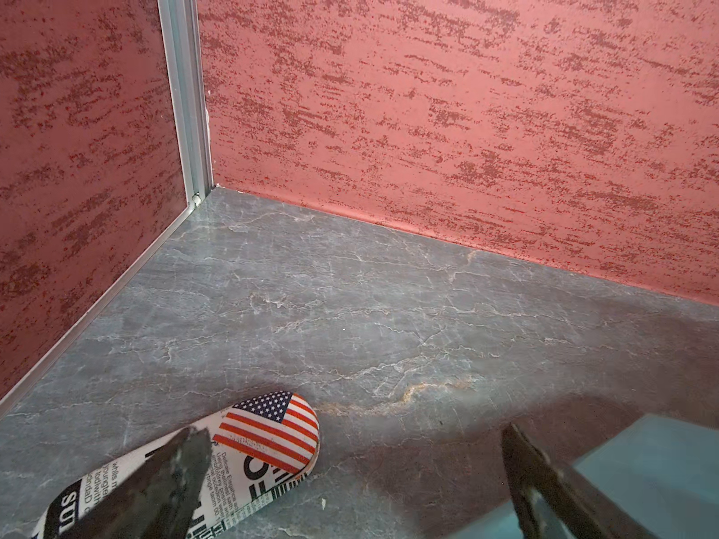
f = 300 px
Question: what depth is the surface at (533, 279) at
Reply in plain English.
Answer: In camera coordinates, the surface at (533, 279) has a depth of 19.2 in.

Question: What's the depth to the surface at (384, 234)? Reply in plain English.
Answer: The estimated depth of the surface at (384, 234) from the camera is 19.2 in.

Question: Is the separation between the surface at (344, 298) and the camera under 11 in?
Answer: No.

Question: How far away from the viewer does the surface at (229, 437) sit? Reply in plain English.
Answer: The z-distance from the camera to the surface at (229, 437) is 7.9 in.

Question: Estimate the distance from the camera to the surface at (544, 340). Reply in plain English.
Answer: The surface at (544, 340) is at a depth of 15.5 in.

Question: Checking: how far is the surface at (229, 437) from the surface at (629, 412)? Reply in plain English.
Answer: The 3D distance between the surface at (229, 437) and the surface at (629, 412) comes to 16.2 in.

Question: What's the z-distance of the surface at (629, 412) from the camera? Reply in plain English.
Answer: The depth of the surface at (629, 412) is 13.5 in.

